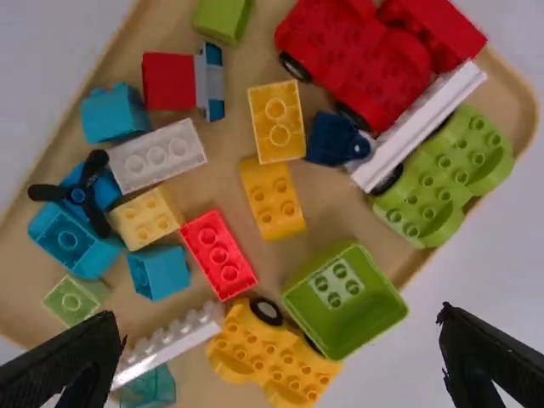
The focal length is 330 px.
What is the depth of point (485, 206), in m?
0.26
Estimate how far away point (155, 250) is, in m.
0.24
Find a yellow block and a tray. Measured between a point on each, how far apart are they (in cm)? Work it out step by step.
Yellow block: pixel (274, 102), depth ≈ 21.1 cm
Tray: pixel (157, 25), depth ≈ 22.1 cm
Difference in the image plane ≈ 9.6 cm
Depth difference = 22.1 - 21.1 = 1.0 cm
Straight-line distance = √(difference in the image plane² + depth difference²) = √(9.6² + 1.0²) = 9.7 cm
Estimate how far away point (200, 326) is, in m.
0.23
